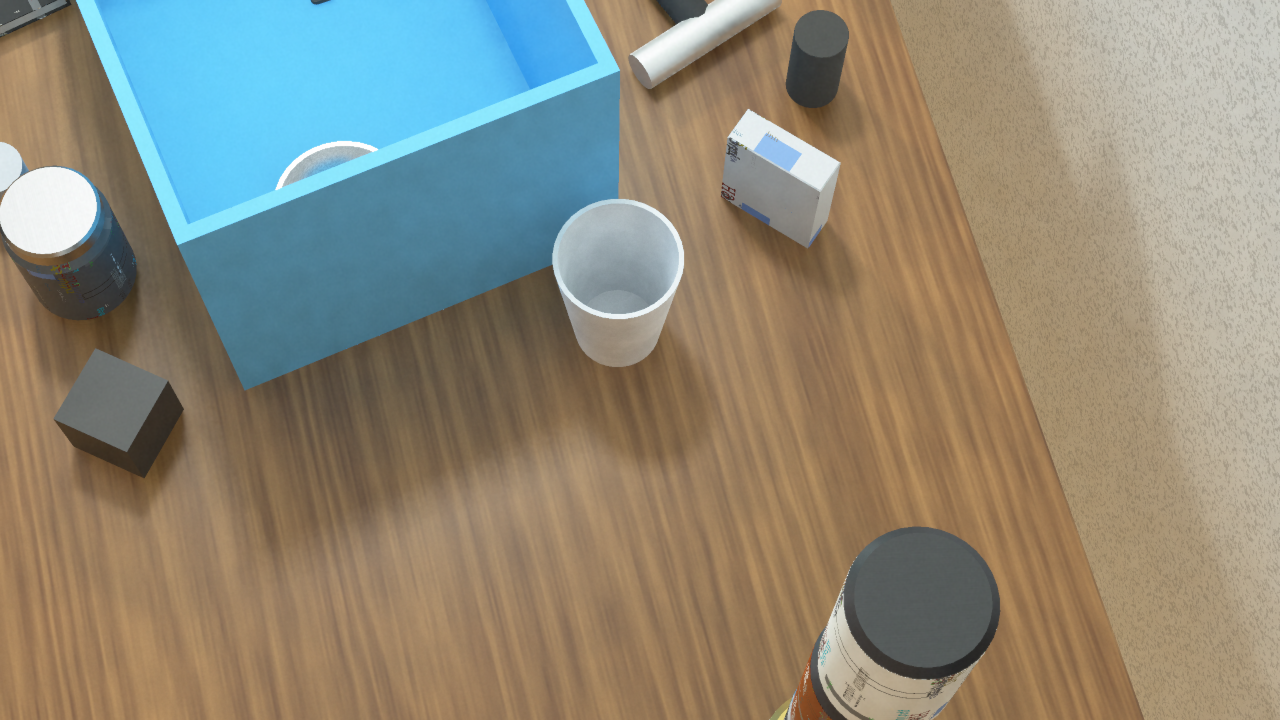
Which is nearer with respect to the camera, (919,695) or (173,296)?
(919,695)

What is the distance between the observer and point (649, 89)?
4.554ft

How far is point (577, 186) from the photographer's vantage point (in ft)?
4.106

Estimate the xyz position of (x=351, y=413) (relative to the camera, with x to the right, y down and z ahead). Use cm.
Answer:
(-18.2, 3.4, 130.0)

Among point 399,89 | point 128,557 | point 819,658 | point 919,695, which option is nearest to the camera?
point 919,695

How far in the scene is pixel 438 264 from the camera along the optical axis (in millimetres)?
1264

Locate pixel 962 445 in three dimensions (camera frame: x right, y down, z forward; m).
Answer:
(0.204, 0.054, 1.298)

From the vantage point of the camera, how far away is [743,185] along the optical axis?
1324 millimetres

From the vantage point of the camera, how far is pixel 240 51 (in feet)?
4.563

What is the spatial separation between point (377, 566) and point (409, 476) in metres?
0.061

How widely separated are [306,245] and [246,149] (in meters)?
0.224

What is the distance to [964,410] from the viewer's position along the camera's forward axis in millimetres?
1307

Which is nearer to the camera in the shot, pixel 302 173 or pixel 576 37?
pixel 576 37

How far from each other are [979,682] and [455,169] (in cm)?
44.0

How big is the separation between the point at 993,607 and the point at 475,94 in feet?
2.122

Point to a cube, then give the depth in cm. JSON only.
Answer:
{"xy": [119, 413], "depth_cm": 124.4}

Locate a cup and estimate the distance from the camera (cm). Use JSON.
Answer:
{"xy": [618, 278], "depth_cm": 131.6}

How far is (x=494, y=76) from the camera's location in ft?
4.549

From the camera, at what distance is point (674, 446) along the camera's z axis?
1.295 meters
